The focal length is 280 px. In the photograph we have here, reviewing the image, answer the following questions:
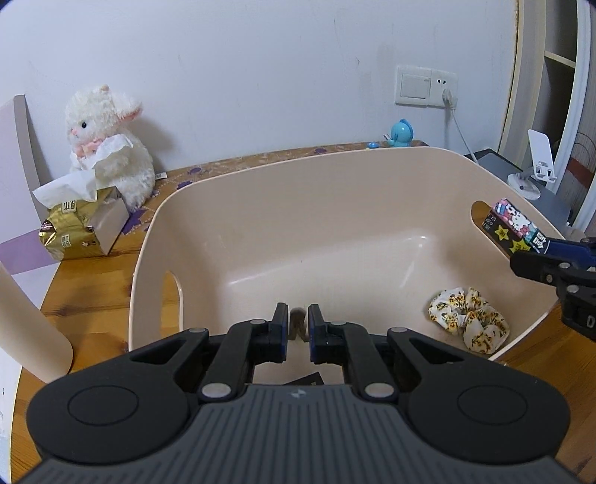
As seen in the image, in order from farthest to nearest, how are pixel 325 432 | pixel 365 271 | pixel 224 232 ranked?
1. pixel 365 271
2. pixel 224 232
3. pixel 325 432

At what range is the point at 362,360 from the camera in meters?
0.074

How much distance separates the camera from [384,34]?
418mm

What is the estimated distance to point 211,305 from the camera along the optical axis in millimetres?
259

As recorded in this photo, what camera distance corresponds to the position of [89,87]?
1.161 ft

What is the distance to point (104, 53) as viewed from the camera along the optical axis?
1.059ft

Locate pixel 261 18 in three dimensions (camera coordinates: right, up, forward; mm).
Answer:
(-66, 395, 368)

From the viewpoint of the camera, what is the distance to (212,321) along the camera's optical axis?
0.810ft

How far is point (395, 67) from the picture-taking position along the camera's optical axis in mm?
471

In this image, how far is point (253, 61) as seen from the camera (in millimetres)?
421

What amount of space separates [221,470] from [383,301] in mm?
250

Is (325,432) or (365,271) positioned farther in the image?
(365,271)

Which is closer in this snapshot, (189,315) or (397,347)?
(397,347)

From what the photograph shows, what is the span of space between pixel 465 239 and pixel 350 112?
1.243 feet

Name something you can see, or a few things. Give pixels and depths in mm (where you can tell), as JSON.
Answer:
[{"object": "beige cup", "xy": [30, 328]}, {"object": "beige plastic bin", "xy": [298, 158]}, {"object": "yellow-flowered white scrunchie", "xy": [469, 320], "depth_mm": 215}, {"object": "gold tissue pack", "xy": [80, 227], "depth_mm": 310}, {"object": "white plush lamb", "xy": [108, 145], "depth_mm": 344}]

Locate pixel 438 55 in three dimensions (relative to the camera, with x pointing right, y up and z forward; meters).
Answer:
(0.312, 0.417, 0.456)

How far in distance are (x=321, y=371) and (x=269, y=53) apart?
0.499m

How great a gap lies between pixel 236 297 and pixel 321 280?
0.294ft
